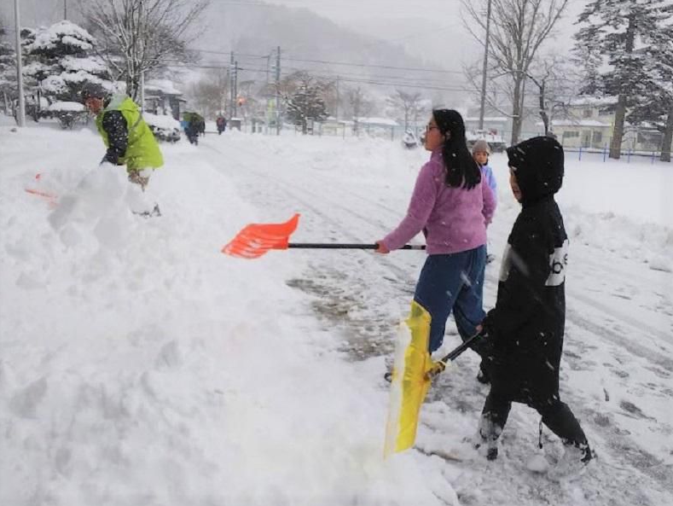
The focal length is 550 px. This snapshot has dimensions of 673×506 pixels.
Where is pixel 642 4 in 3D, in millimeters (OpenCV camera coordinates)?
(16753, -13574, 30274)

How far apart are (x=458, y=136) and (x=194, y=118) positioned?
2436 cm

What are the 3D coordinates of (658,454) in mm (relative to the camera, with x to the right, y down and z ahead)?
(1676, 1049, 2879)

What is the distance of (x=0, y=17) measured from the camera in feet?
102

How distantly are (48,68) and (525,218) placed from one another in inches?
1130

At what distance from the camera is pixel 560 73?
107 ft

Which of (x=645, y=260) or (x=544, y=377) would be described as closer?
(x=544, y=377)

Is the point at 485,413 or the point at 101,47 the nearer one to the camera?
the point at 485,413

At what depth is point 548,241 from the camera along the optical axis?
2380mm

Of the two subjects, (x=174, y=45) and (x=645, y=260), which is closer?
(x=645, y=260)

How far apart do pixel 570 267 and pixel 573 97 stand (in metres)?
33.0

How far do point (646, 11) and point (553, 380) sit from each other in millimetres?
34749

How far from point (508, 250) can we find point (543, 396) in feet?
2.25

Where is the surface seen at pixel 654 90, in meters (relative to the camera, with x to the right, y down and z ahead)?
(17.85, -9.13, 31.03)

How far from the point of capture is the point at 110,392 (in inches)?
103

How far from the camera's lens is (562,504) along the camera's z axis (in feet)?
8.05

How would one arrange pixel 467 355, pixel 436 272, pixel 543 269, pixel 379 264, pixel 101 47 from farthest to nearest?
1. pixel 101 47
2. pixel 379 264
3. pixel 467 355
4. pixel 436 272
5. pixel 543 269

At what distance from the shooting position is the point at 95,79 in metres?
24.8

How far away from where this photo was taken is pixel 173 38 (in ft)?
67.9

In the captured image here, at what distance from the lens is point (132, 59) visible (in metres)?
18.4

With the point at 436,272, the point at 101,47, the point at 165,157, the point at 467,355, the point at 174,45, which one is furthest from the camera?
the point at 101,47

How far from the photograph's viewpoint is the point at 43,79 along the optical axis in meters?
26.2

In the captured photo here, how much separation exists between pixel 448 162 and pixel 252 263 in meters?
3.37
